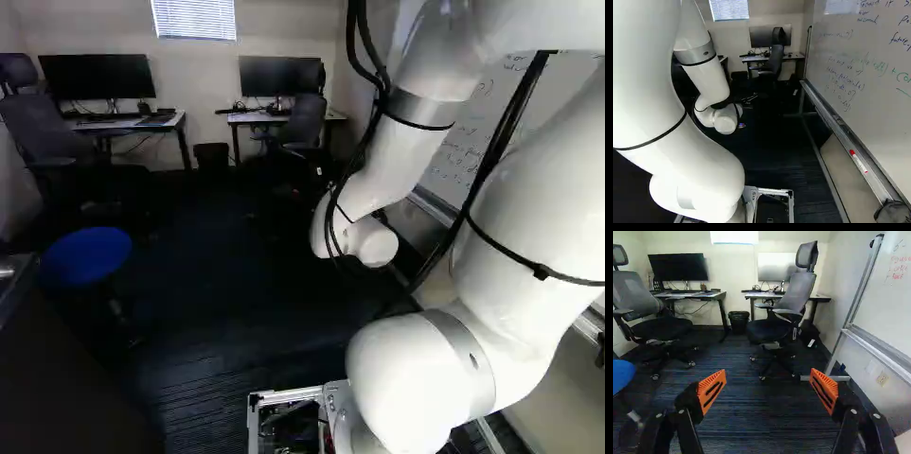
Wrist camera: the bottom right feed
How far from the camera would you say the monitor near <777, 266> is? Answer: Approximately 167.4 cm
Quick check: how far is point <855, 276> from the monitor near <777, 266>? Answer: Approximately 104.2 cm
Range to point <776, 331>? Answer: Approximately 109.6 cm
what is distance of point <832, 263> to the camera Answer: Approximately 158.5 cm
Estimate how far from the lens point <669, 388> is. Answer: Approximately 111.6 cm
